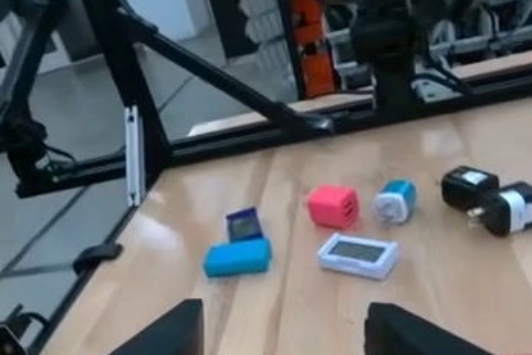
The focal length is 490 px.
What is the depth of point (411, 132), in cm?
63.2
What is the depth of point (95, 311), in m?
0.494
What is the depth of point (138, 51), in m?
0.695
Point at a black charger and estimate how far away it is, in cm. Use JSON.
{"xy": [509, 213], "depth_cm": 39.3}
